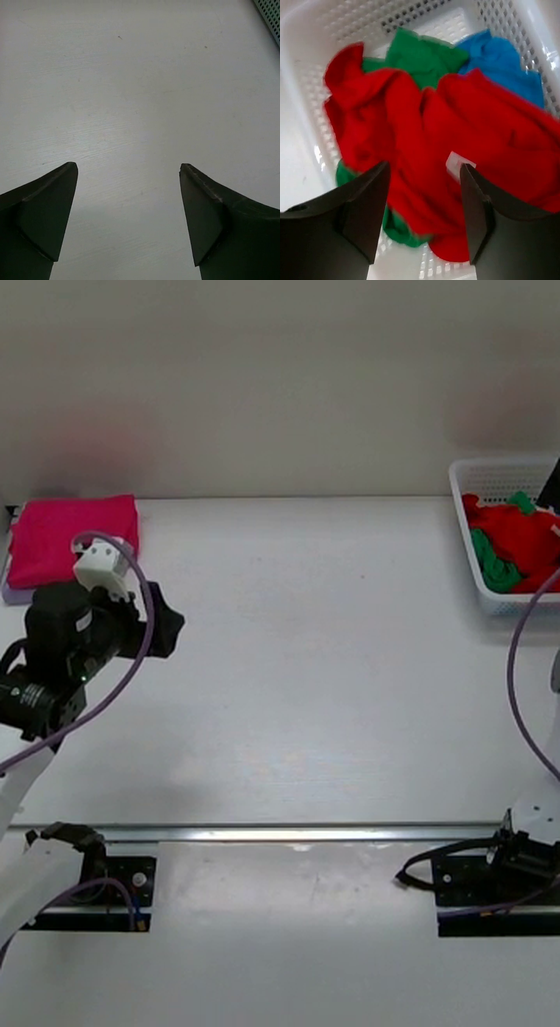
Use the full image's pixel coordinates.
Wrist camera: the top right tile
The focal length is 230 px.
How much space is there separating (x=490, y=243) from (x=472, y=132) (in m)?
0.15

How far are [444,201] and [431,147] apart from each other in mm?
53

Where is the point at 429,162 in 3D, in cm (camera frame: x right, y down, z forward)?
(1.0, 2.3, 22.6)

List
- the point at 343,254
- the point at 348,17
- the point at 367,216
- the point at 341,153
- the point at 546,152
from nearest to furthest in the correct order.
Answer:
1. the point at 343,254
2. the point at 367,216
3. the point at 546,152
4. the point at 341,153
5. the point at 348,17

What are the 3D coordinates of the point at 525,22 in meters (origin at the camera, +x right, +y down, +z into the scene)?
(0.108, -0.120, 0.225)

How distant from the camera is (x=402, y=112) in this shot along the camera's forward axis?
255 mm

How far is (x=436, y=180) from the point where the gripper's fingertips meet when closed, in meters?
0.08

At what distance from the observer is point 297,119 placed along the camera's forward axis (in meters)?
0.38

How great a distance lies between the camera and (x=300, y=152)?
383 mm

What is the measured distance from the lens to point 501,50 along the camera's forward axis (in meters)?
0.25

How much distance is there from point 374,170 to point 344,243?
5.6 centimetres

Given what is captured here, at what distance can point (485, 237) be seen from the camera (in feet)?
0.24

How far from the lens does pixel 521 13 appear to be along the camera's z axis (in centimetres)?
22.7

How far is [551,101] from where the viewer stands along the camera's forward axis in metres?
0.23

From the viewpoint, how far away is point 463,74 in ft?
0.88

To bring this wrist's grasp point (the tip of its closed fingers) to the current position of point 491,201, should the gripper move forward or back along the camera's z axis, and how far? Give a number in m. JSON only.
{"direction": "back", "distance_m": 0.068}

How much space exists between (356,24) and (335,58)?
0.177 ft

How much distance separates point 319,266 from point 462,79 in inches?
8.26

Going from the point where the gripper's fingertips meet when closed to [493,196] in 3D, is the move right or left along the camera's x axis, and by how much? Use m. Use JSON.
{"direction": "right", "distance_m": 0.025}

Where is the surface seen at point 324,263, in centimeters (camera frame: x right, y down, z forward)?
(-2.7, 3.5, 6.5)

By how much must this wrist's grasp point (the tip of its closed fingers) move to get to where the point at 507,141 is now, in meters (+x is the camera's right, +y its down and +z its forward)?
(0.075, -0.018, 0.049)

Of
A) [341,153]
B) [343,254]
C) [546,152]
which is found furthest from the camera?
[341,153]

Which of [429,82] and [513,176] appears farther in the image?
[429,82]

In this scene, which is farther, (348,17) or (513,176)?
(348,17)

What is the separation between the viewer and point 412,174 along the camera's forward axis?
0.774ft

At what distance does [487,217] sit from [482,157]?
13.5cm

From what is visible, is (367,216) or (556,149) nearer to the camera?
(367,216)
